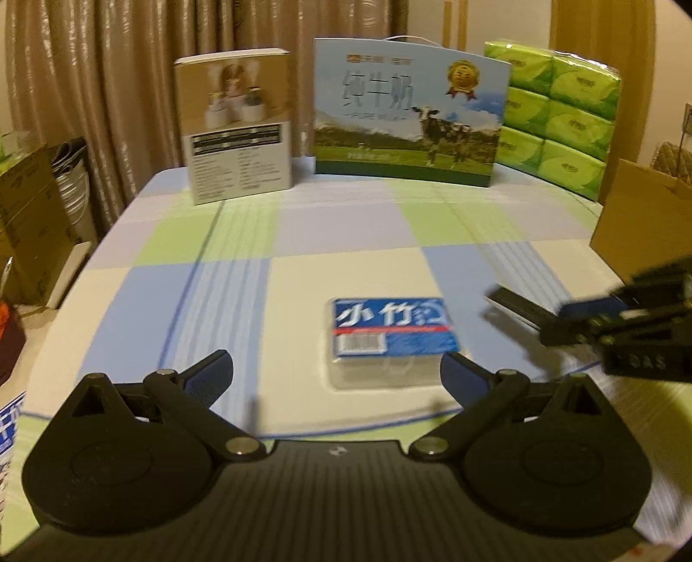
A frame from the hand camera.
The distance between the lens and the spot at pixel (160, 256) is 0.29 m.
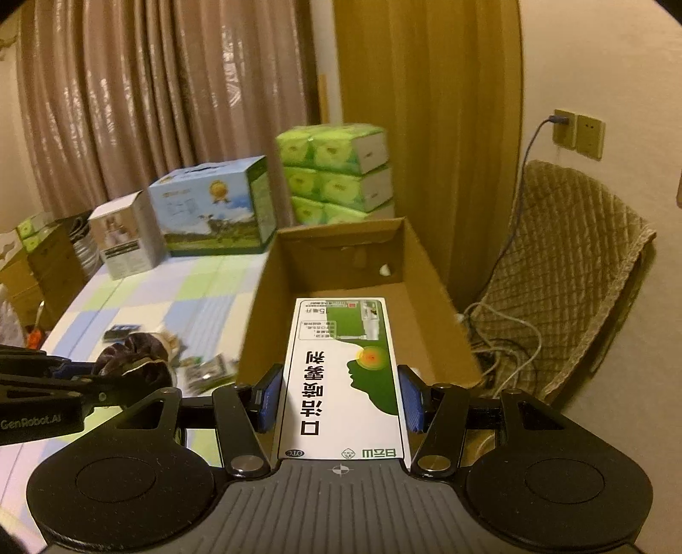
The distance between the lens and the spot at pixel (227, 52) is 1.08 m.
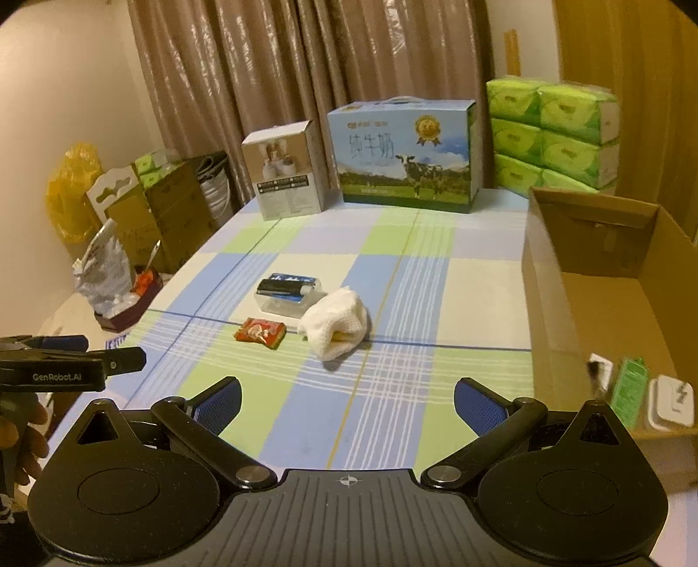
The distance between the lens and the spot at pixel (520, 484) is 0.05 m.
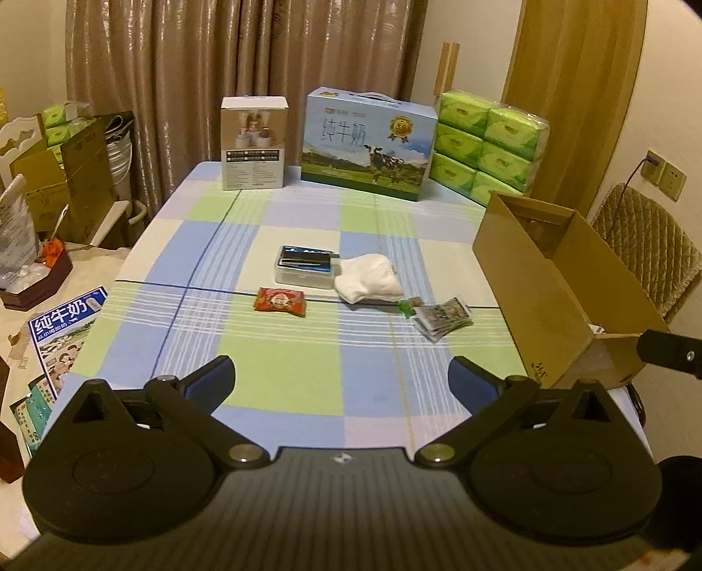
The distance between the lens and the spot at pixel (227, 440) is 0.06 m.
